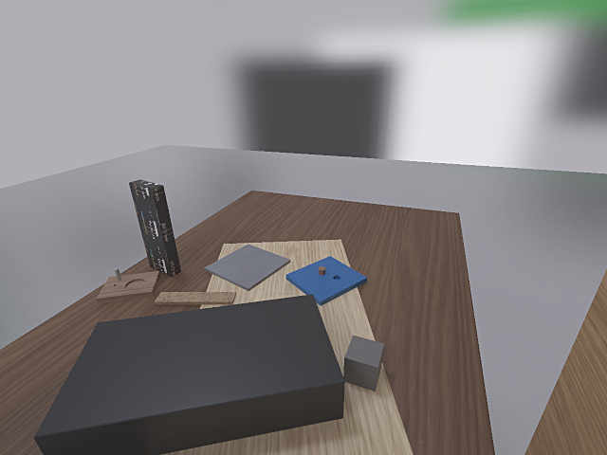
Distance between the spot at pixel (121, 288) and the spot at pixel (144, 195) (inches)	6
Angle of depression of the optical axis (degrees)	25
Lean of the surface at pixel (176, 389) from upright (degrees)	90
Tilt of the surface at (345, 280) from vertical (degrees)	89
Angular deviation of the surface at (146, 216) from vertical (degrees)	0
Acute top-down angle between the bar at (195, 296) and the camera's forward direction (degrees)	88
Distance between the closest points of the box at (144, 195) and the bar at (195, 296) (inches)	2
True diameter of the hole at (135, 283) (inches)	1
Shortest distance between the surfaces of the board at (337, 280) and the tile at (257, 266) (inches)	1
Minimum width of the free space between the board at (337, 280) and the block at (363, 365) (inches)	4
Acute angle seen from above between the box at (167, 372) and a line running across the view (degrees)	11
